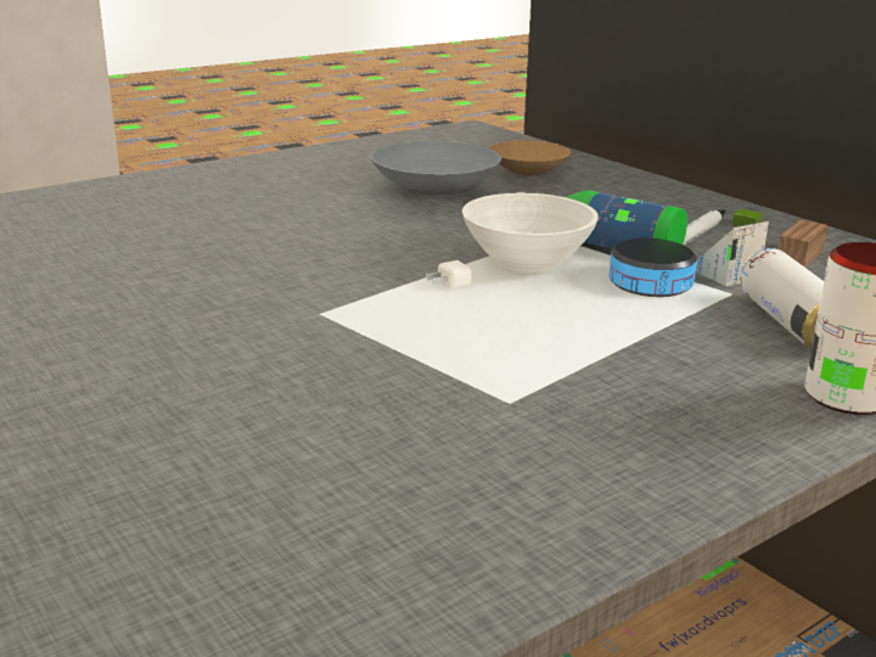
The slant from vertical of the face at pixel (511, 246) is 30°.
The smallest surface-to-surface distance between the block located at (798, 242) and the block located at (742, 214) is 6.2 cm.
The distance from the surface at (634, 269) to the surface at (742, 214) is 27.7 cm.
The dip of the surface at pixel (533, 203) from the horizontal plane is 67°.
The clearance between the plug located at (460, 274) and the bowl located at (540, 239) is 3.1 cm.
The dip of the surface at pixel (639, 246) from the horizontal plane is 0°.
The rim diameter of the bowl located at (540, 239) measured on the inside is 13.1 cm.
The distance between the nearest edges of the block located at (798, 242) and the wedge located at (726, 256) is 5.0 cm.
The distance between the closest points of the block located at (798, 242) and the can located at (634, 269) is 11.8 cm.
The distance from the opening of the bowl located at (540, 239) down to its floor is 5.0 cm.
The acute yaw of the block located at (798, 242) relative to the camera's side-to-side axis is 55°.
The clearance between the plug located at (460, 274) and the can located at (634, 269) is 14.3 cm.
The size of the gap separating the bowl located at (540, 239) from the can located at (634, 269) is 2.7 cm.
